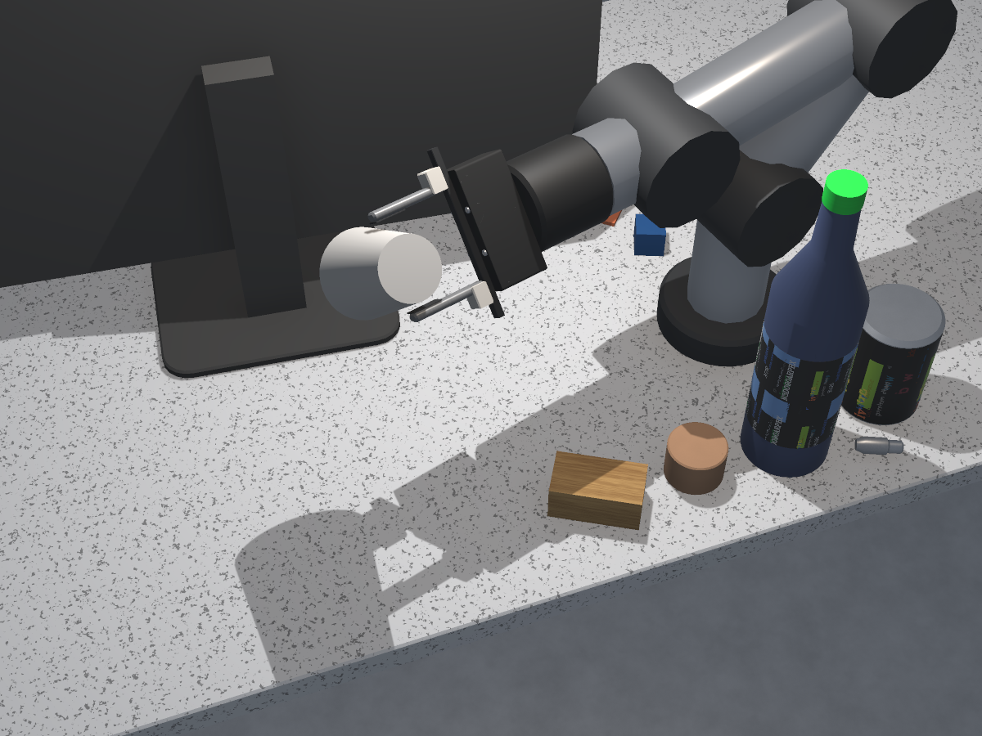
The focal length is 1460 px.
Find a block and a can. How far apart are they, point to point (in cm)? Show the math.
Block: pixel (596, 490), depth: about 119.7 cm
Can: pixel (894, 354), depth: about 121.3 cm
Offset in the image plane: about 27.1 cm
Depth offset = 121.3 - 119.7 = 1.6 cm
Total distance = sqrt(offset in the image plane^2 + depth offset^2) = sqrt(27.1^2 + 1.6^2) = 27.1 cm
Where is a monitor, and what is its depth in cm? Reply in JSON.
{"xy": [259, 145], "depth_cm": 121.2}
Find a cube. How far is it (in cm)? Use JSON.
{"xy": [648, 237], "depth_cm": 140.7}
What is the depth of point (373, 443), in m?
1.274
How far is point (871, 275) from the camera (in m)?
1.408
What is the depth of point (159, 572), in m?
1.188
